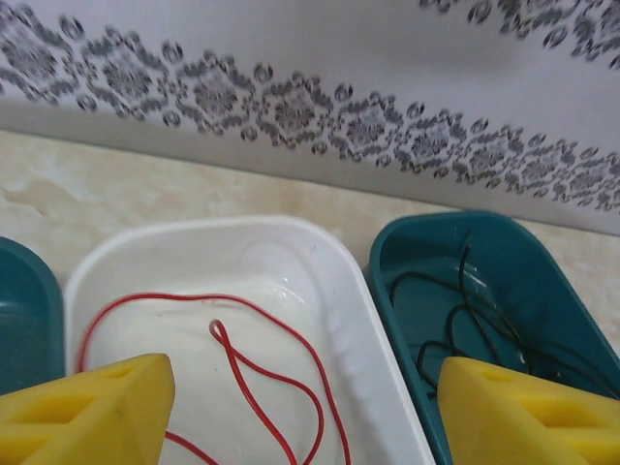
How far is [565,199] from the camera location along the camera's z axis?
393 mm

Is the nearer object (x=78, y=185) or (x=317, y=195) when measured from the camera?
(x=78, y=185)

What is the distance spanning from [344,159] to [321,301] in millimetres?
133

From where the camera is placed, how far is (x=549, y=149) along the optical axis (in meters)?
0.33

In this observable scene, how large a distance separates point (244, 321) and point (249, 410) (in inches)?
2.26

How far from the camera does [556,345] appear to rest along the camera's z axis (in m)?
0.29

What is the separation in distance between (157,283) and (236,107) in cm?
14.1

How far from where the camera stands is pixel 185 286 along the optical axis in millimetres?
256

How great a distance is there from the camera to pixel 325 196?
35.1cm

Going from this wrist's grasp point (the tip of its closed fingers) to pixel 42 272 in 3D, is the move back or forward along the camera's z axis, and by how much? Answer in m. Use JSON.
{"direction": "forward", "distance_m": 0.087}

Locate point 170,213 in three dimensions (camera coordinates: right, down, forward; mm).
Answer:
(-104, -17, 295)

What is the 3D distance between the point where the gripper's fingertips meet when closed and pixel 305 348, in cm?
17.7

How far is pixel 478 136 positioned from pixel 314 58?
0.16m

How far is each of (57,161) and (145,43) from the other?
0.397ft

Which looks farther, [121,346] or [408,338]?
[408,338]

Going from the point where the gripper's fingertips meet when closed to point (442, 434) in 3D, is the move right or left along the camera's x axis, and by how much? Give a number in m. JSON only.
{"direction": "right", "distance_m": 0.073}

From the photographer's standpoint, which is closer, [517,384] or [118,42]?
[517,384]

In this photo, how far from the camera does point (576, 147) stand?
334 mm

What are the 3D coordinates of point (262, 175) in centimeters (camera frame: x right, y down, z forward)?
(-3.7, -5.4, 34.2)

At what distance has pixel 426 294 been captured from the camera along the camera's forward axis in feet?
1.05

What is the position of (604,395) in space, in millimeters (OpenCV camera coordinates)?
(210, 112, 264)

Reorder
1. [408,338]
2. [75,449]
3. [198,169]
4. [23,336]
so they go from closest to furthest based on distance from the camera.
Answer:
[75,449], [23,336], [408,338], [198,169]

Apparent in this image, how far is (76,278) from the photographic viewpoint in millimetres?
186

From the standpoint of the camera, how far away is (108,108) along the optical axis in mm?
281

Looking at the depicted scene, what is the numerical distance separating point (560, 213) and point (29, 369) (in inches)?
19.29

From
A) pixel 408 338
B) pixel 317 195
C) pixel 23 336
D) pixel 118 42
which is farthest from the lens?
pixel 317 195

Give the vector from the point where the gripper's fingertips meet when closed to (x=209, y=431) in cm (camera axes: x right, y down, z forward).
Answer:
(-5.6, 8.1, 12.9)
